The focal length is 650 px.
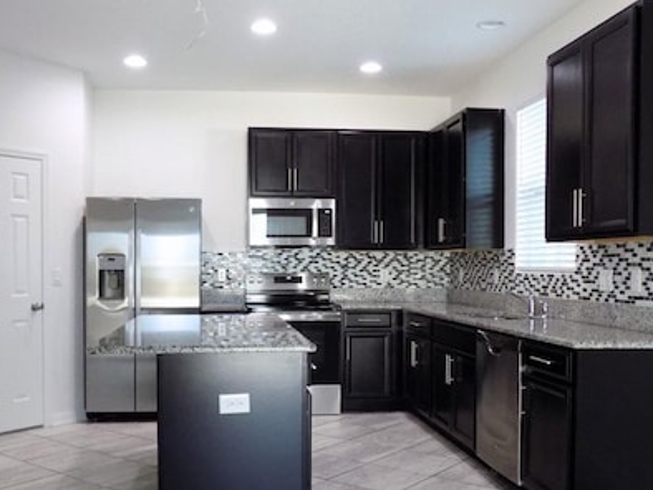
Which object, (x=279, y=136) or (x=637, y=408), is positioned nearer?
(x=637, y=408)

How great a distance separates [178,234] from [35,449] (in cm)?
196

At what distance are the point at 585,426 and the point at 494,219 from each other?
2.40 m

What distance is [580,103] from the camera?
3485 millimetres

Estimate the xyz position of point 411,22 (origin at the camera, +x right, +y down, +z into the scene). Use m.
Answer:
(0.55, -1.45, 4.41)

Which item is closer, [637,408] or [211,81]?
[637,408]

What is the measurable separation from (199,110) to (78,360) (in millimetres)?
2527

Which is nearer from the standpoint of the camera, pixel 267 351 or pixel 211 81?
pixel 267 351

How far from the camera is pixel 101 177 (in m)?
5.88

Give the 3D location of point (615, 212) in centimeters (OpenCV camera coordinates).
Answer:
(136, -15, 316)

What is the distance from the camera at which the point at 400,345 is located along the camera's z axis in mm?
5528

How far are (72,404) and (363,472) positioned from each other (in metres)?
2.63

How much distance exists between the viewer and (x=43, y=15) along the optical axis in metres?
4.14

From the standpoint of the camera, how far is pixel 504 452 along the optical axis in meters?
3.67

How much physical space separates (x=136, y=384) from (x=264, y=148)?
2.33 m

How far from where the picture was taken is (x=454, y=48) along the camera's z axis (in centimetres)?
498

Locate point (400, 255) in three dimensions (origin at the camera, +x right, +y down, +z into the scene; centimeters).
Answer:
(70, 11, 624)

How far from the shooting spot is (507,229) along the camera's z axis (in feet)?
16.7

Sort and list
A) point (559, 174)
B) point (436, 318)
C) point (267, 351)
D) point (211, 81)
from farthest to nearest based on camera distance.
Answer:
point (211, 81) > point (436, 318) > point (559, 174) > point (267, 351)

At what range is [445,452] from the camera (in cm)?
442

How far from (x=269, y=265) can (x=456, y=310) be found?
5.93ft

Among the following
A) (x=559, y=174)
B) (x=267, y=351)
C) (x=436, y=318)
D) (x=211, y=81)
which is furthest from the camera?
(x=211, y=81)

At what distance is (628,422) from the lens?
2.98 metres
